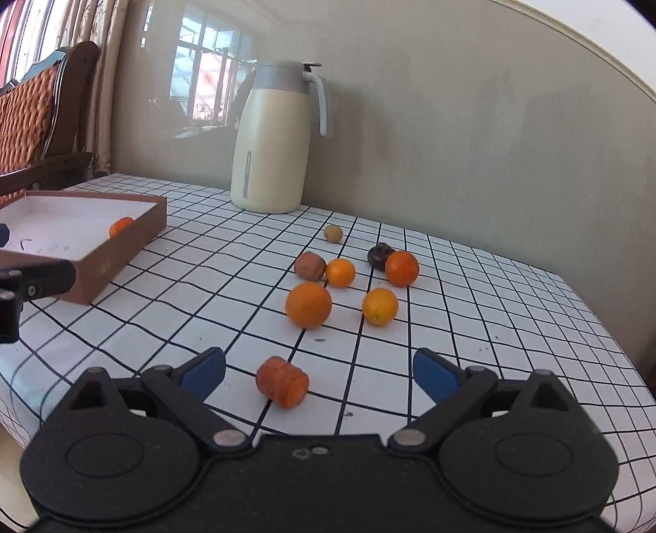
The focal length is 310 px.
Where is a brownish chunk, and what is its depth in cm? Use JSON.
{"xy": [310, 265], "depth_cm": 33.2}
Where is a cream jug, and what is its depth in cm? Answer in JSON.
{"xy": [274, 140], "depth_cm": 46.8}
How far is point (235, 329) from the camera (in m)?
0.252
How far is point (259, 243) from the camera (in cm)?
41.7
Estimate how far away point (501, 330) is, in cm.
31.5
